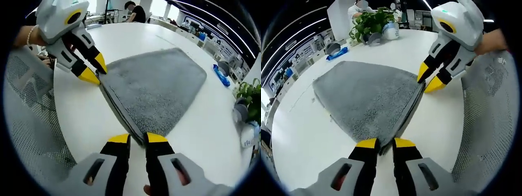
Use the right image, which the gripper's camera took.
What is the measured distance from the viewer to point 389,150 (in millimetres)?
110

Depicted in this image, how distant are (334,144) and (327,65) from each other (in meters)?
0.50

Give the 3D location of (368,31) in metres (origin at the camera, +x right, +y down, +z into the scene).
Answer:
(-0.137, -0.467, 0.454)

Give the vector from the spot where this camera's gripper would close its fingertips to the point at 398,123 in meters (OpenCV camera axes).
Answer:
(0.018, -0.013, 0.004)

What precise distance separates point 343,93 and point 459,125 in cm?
25.7

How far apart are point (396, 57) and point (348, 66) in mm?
181

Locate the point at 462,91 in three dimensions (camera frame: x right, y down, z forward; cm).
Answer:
(19.1, -2.1, 16.1)

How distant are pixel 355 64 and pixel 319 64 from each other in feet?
1.76

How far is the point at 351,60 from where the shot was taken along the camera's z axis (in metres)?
0.35

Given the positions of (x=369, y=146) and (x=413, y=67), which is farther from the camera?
(x=413, y=67)

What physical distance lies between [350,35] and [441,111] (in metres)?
0.76

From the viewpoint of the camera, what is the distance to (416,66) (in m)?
0.24

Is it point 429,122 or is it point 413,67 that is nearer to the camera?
point 429,122

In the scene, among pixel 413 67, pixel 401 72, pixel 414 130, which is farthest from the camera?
pixel 413 67

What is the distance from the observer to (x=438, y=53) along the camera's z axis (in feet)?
0.42

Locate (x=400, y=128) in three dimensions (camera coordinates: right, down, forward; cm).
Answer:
(1.8, 4.6, 12.9)

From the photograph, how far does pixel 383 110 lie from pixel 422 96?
84mm

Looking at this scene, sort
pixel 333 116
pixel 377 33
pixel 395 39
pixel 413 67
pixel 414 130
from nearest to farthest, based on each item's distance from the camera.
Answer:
pixel 414 130 < pixel 333 116 < pixel 413 67 < pixel 377 33 < pixel 395 39

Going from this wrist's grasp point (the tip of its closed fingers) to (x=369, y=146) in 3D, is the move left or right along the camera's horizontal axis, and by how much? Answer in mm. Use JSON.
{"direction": "left", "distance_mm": 19}

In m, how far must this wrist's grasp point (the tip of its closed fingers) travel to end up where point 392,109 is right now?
0.04

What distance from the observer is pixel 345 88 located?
7.76 inches

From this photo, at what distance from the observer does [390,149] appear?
112mm

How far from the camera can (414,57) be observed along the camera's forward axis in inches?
11.36

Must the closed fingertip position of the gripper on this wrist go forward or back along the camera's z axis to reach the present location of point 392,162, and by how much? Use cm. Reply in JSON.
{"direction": "back", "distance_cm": 2.6}

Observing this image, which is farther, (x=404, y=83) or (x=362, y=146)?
(x=404, y=83)

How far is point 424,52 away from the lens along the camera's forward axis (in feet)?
1.05

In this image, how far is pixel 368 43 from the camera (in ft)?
1.50
